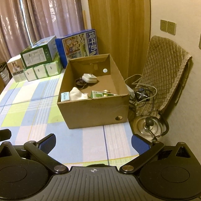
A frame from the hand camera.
length estimate for the white charger @ <89, 78> (inches) = 3.1
shallower of the checked tablecloth @ <29, 108> and the open cardboard box @ <94, 110> = open cardboard box
